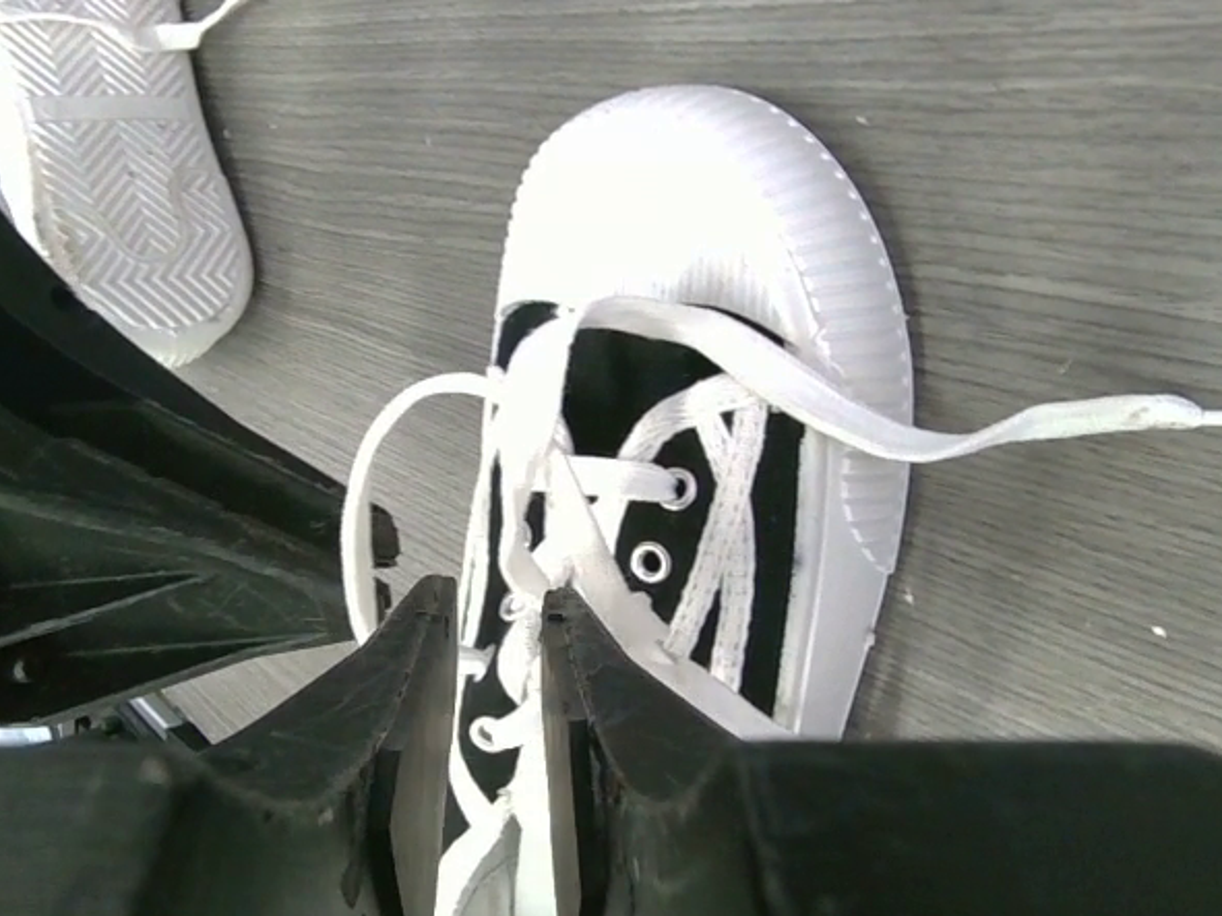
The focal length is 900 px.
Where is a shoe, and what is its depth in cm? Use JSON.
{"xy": [706, 443], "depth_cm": 17.4}
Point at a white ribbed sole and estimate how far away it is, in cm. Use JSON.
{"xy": [687, 201], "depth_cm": 17.4}
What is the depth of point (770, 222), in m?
0.166
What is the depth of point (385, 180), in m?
0.298
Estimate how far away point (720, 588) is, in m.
0.173
